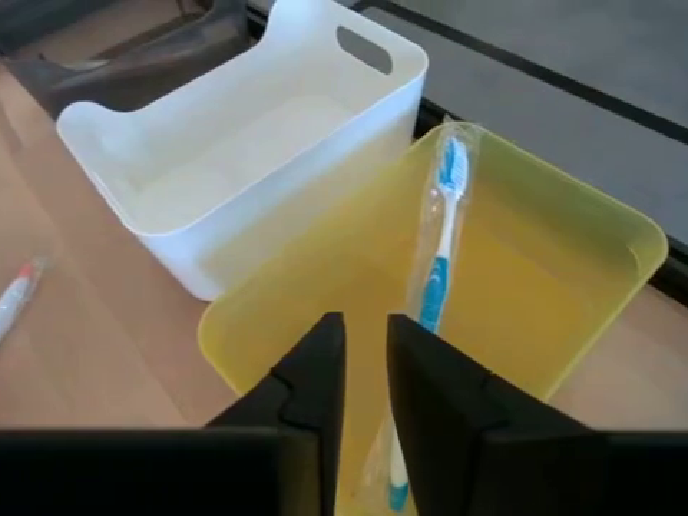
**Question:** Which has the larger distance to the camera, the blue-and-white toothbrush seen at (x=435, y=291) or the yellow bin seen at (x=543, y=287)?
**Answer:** the yellow bin

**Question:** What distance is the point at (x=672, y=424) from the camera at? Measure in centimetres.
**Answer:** 22.7 cm

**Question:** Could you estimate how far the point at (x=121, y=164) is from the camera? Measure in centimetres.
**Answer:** 30.7 cm

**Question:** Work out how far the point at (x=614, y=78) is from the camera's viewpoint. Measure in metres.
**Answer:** 1.628 m

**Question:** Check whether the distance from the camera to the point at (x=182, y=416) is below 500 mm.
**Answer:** yes

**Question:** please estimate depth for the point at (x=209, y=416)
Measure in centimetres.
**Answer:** 24.4 cm

